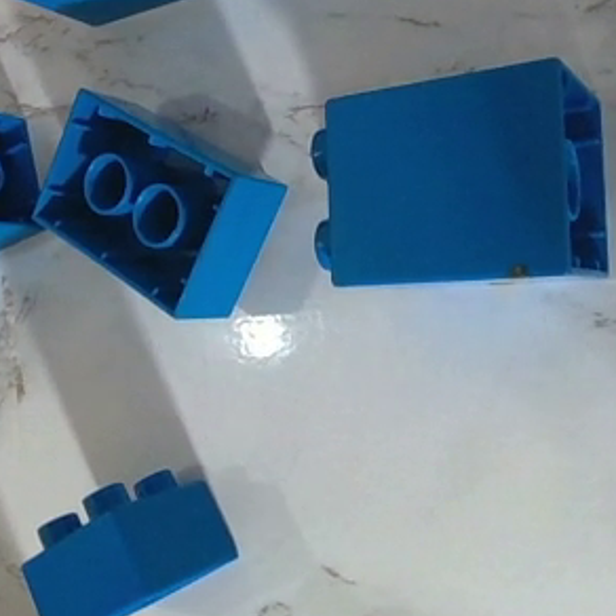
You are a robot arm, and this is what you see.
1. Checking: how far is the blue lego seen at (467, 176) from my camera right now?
~0.125 meters
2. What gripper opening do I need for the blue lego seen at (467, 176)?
~0.031 meters
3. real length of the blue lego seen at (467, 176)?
~0.047 meters
